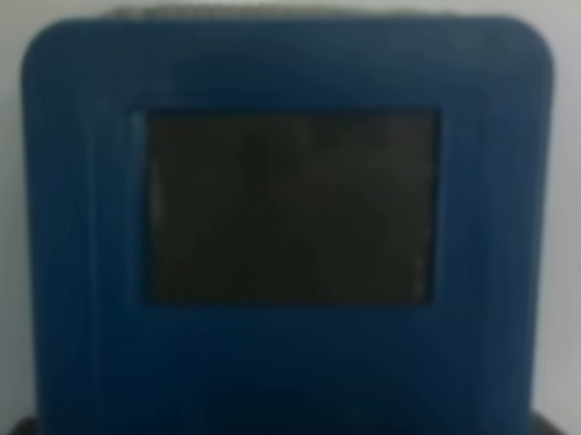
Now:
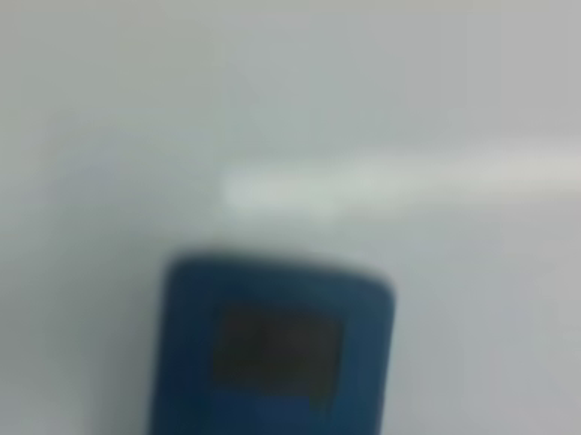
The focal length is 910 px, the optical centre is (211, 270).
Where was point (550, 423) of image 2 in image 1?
out of view
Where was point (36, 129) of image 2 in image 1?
out of view
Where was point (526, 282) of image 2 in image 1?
out of view
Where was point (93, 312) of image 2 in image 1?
out of view
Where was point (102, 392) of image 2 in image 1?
out of view
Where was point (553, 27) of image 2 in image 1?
out of view
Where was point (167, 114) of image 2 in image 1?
out of view
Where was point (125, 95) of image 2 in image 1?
out of view
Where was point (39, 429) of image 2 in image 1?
out of view
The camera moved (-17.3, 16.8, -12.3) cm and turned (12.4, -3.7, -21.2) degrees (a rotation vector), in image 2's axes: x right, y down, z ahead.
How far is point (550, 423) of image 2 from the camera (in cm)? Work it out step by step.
Same point in image 1: out of view, so can't triangulate
Depth ≈ 18.7 cm
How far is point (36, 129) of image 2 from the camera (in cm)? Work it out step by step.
Same point in image 1: out of view, so can't triangulate
Depth ≈ 19.1 cm
